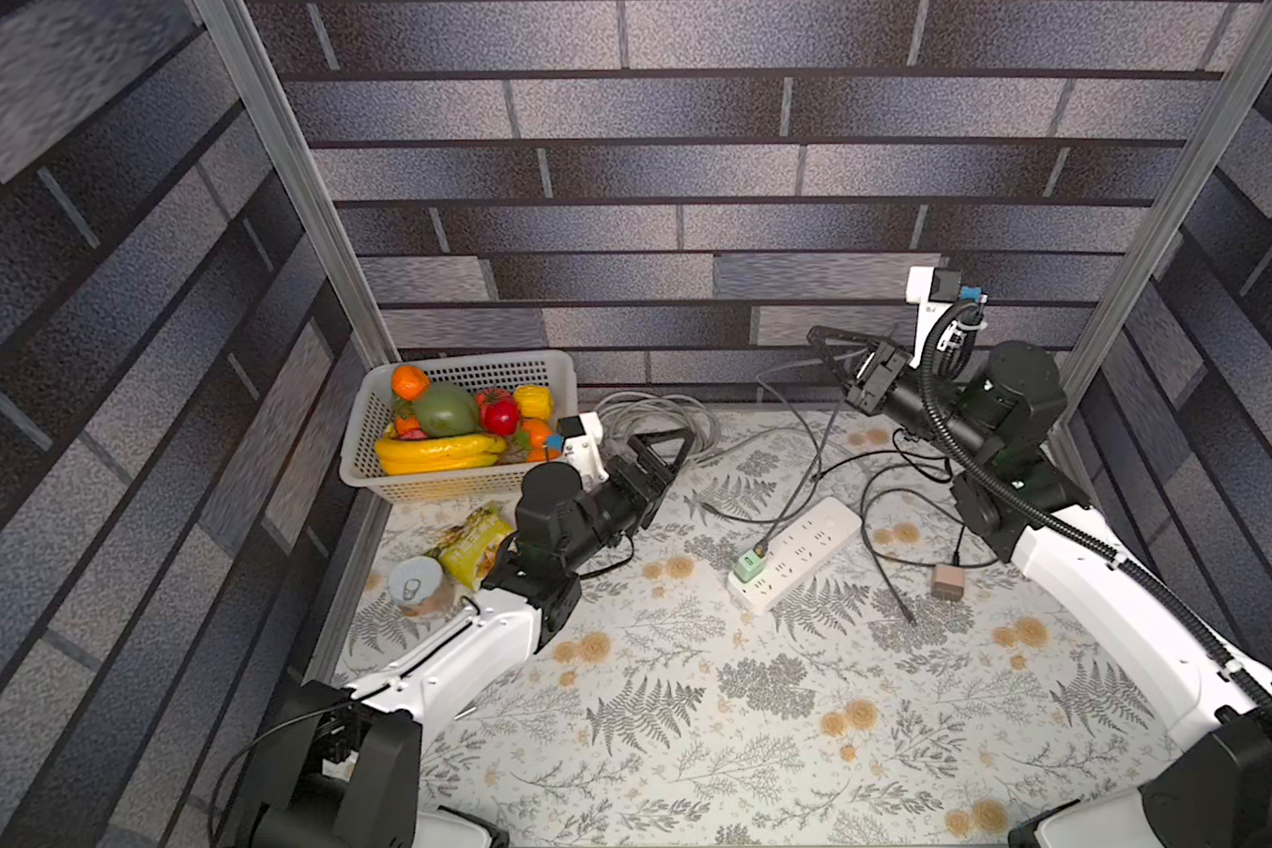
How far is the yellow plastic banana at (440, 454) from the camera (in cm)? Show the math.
Edge pixels: (377, 454), (502, 454)
Physical span ≈ 19.6 cm
Span in the image = 502 − 377 = 125 px
Focal length ≈ 680 px
Distance = focal length × physical span / span in the image = 680 × 19.6 / 125 = 106.6 cm
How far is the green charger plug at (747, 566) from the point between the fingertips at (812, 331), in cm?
38.3
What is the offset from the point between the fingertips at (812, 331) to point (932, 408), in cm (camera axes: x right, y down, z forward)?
9.7, 8.2, -6.4
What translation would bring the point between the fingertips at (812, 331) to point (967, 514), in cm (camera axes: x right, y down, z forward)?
11.9, 17.4, -8.6
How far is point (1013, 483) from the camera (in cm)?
56.9
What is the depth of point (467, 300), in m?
1.104
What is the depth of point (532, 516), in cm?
62.2
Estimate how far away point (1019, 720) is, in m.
0.883
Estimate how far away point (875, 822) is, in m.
0.804
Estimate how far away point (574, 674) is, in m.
0.924
